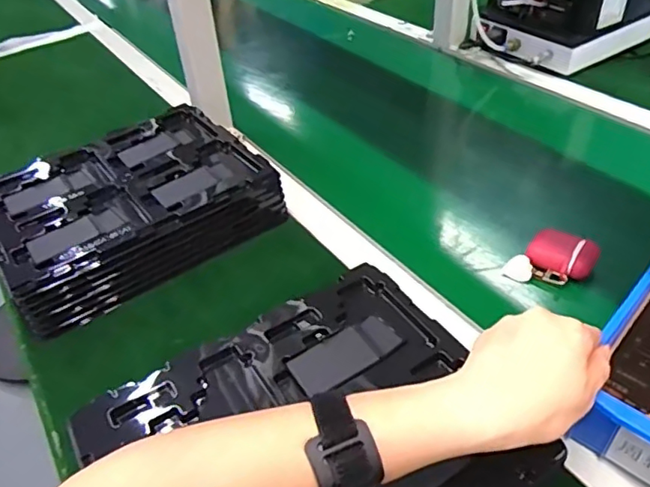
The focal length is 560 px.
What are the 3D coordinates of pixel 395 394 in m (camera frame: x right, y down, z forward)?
(0.040, 0.085, 0.316)

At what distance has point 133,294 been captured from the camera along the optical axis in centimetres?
52.9

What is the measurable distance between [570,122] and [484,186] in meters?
0.186

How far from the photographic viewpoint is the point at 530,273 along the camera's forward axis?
1.718 feet

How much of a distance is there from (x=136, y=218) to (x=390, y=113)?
607 mm

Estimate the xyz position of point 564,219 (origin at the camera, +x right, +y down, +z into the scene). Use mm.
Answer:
(410, -41, 970)

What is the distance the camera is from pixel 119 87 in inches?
37.26

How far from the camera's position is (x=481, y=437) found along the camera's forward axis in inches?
11.89

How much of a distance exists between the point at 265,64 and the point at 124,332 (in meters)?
0.689

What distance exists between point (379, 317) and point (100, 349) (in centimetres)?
24.5

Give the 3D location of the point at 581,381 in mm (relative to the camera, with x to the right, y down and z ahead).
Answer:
(148, 80, 326)

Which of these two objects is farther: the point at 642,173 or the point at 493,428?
the point at 642,173

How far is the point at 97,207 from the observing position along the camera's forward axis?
549mm

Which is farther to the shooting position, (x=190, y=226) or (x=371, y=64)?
(x=371, y=64)

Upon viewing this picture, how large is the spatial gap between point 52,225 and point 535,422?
44.6cm

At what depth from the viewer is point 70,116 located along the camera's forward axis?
0.894 metres

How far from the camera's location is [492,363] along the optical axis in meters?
0.329

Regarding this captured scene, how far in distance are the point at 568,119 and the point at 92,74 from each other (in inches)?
30.66

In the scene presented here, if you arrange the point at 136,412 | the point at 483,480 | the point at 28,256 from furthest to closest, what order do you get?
the point at 28,256
the point at 136,412
the point at 483,480

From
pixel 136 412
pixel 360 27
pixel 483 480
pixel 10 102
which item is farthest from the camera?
pixel 360 27

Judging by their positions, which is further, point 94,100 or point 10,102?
point 94,100

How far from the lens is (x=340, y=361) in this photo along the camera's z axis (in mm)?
420

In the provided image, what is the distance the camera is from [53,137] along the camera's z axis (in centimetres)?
87.7
